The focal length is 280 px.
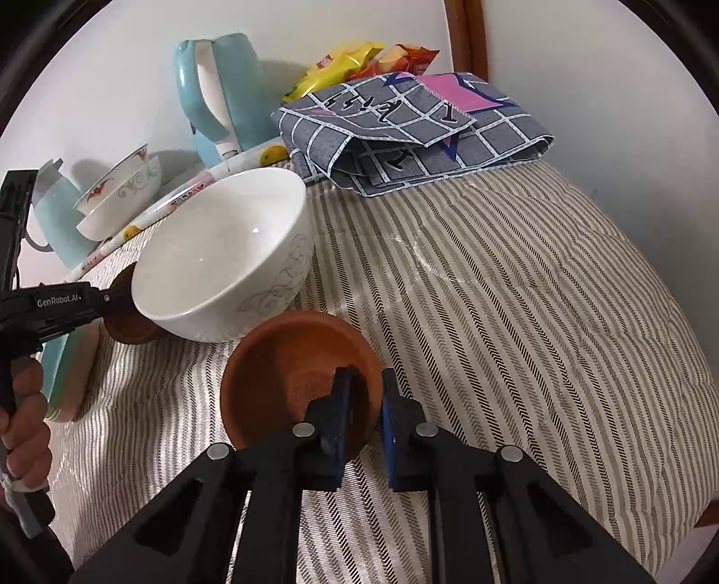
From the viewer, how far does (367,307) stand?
15.8 centimetres

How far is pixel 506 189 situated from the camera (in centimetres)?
20.5

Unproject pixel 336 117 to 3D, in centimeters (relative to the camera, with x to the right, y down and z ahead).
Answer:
(-2.9, -18.8, 22.8)

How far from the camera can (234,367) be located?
0.349 feet

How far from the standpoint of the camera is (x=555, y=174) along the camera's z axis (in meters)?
0.215

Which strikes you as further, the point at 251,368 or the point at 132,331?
the point at 132,331

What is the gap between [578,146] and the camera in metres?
0.258

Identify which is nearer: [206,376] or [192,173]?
[206,376]

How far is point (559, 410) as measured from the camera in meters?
0.105

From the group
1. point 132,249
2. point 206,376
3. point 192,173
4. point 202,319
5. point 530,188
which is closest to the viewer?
point 202,319

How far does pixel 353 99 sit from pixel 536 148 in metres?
0.204

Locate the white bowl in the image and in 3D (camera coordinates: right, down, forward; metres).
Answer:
[224, 260], at (-0.099, -0.032, 0.175)

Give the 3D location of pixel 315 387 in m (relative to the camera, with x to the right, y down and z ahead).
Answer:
(-0.022, 0.036, 0.119)

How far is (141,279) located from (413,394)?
0.168 meters

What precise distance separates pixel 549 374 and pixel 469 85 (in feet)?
1.057

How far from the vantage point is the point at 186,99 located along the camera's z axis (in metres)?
0.193

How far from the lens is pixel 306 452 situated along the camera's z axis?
0.233 feet

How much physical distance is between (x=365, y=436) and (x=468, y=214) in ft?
0.558
